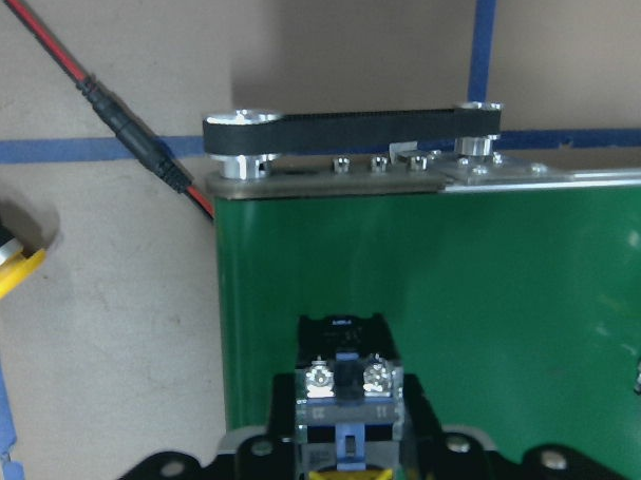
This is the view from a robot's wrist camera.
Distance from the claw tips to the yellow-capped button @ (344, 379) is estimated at 1.2 in.
